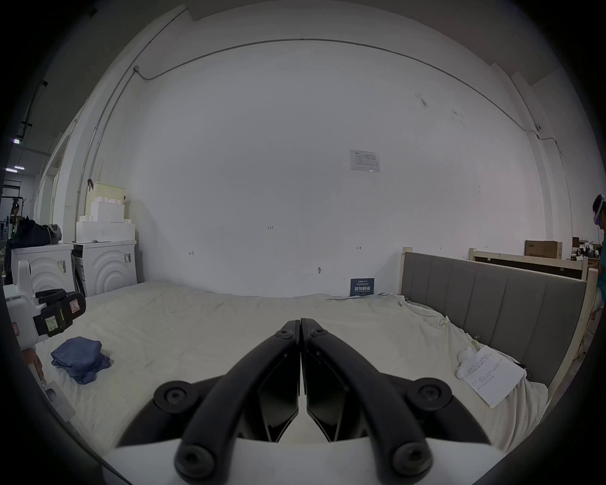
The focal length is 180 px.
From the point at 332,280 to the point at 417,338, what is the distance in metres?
0.73

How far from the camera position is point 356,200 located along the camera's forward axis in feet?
3.96

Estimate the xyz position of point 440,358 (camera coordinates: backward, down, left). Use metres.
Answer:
(-0.394, 0.378, -0.449)

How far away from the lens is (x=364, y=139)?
118.9 centimetres

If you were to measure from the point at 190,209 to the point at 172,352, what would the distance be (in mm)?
1109

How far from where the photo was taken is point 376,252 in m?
1.22

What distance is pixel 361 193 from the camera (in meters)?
1.21

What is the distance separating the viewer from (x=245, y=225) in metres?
1.22

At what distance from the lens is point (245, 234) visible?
3.996 feet

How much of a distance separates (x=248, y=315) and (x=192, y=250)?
30.50 inches

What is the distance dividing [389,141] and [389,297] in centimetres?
118.4

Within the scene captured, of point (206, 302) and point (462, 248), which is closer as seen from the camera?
point (206, 302)

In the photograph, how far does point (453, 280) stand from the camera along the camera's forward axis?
1.972ft

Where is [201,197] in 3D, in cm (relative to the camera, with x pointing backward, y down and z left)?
(-121.5, -35.1, 78.4)

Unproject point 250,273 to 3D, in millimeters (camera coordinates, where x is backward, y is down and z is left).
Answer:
(-1221, 214, 377)

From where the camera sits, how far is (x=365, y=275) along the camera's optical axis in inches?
47.97

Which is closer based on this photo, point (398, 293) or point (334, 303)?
point (334, 303)

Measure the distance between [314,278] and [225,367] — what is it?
86.6 centimetres

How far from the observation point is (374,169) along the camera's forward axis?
3.931 ft

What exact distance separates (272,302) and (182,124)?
1.76 m

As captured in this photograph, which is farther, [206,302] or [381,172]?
[381,172]
